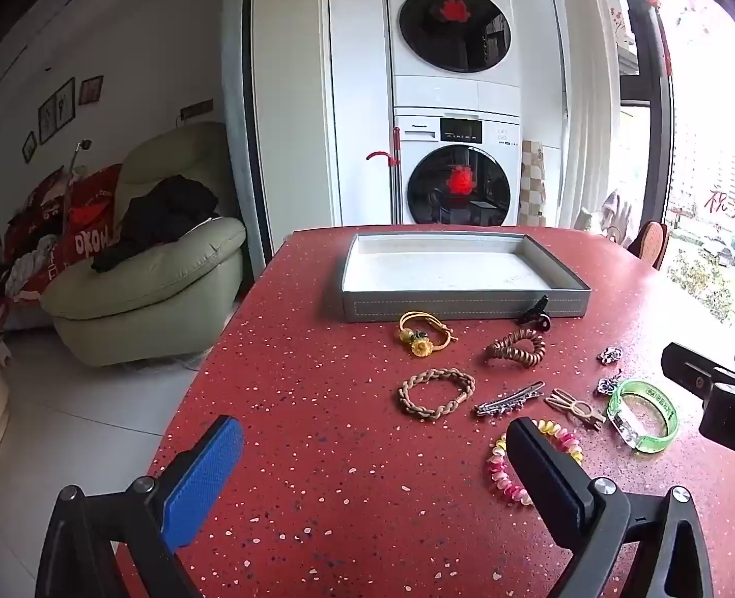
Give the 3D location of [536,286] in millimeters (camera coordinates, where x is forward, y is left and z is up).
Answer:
(377, -225, 21)

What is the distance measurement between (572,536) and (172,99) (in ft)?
8.120

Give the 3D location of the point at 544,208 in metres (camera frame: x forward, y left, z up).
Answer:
(1.402, -0.910, 0.489)

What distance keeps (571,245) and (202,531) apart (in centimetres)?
71.2

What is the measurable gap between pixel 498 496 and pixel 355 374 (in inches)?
6.00

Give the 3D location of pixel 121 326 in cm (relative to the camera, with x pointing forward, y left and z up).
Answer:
(89.9, 91.3, -7.8)

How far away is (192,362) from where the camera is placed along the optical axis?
1.134 meters

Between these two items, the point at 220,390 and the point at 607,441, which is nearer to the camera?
the point at 607,441

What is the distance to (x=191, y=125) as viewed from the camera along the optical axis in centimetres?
130.4

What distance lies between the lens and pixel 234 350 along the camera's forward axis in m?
0.304

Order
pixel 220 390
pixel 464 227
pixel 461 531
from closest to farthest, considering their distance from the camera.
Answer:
pixel 461 531
pixel 220 390
pixel 464 227

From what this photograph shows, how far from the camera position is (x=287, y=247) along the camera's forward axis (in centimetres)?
58.2

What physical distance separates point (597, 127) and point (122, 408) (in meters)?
2.246

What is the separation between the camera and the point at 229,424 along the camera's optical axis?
0.097 metres

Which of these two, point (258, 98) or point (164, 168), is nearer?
point (258, 98)

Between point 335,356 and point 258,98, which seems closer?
point 335,356

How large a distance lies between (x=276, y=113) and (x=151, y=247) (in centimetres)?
67.7

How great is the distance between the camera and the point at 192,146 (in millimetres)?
1272

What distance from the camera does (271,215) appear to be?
1152 mm

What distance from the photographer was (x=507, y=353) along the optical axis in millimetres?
243

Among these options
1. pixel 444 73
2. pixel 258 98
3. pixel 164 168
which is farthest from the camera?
pixel 164 168

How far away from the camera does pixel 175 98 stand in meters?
1.509

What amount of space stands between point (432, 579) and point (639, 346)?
12.84 inches
